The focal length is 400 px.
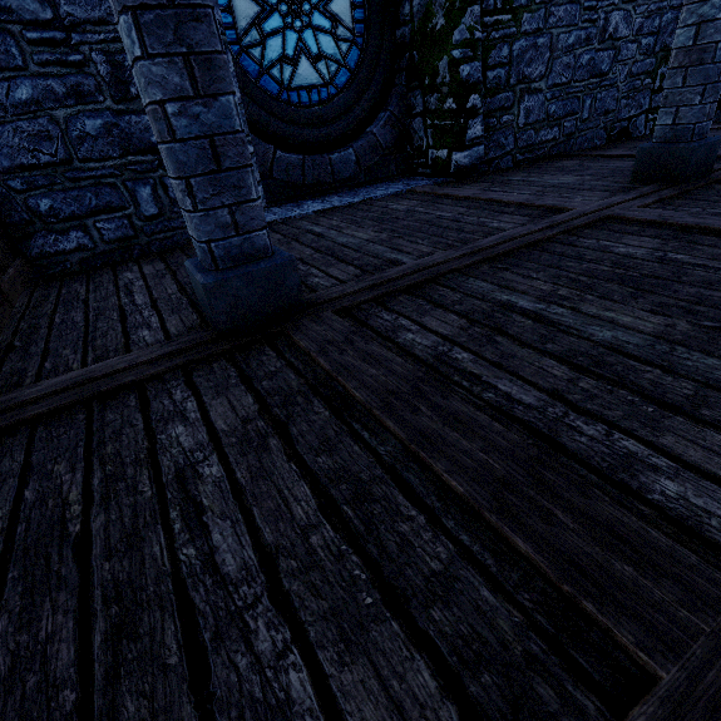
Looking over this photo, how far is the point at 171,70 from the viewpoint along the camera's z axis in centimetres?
179

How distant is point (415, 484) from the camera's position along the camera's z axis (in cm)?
126

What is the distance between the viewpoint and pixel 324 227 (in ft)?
14.6

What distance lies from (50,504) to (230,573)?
79 cm

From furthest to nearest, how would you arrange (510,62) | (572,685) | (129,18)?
(510,62), (129,18), (572,685)

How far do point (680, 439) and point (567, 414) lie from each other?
33 cm

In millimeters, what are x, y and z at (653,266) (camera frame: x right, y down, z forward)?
(1817, -578, 2485)

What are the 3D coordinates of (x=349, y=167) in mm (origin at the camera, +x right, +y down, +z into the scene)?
(-164, -2862, 6087)

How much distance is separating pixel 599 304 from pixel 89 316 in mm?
3346

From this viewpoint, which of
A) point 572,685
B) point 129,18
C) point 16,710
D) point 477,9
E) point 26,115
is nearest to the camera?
point 572,685

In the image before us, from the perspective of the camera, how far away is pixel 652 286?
2250 millimetres

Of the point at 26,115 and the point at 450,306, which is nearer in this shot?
the point at 450,306

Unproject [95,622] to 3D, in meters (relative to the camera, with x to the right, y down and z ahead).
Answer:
(-0.68, 0.67, 1.01)

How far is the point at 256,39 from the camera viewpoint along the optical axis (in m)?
5.16

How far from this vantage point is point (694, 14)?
363cm

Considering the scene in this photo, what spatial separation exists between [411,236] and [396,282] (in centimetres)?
119

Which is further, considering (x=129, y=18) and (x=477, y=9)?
(x=477, y=9)

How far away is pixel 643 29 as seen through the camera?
268 inches

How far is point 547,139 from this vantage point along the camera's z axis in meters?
6.70

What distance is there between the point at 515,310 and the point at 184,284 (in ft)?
8.45

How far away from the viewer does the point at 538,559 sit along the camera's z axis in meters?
0.97

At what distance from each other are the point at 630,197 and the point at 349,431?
12.7 feet

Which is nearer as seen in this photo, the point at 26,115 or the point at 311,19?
the point at 26,115
